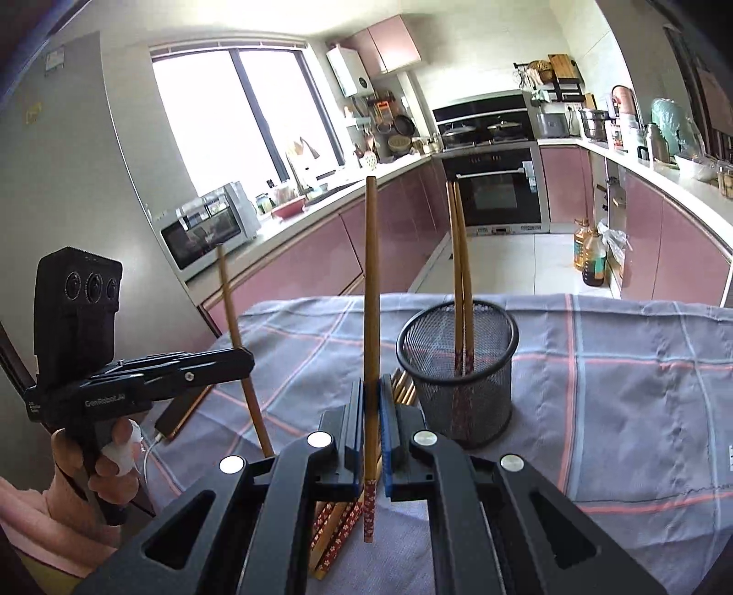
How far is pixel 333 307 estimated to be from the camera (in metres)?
0.487

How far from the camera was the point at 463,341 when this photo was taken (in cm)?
20.9

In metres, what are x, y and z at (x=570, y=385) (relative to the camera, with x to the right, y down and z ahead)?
(0.188, 0.063, 0.206)

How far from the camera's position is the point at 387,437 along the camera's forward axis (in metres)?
0.082

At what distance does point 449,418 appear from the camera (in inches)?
7.51

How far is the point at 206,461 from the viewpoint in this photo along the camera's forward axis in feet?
0.904

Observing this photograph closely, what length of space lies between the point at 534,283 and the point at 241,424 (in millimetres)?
1716

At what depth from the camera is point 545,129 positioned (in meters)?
1.499

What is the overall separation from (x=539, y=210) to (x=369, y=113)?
1761 millimetres

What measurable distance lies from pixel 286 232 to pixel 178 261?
1.330 ft

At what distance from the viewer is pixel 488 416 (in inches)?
7.33

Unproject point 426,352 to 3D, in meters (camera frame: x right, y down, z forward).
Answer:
(0.047, 0.028, 0.219)

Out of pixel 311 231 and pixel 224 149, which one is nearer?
pixel 311 231

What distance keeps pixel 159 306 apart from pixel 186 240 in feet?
1.289

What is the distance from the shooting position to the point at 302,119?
1.789 metres

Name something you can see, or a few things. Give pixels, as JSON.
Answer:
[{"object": "light mesh cup", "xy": [489, 404]}]

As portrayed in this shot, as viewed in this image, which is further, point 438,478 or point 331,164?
point 331,164

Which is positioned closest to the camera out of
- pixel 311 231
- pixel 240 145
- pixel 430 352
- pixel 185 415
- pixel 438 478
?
pixel 438 478
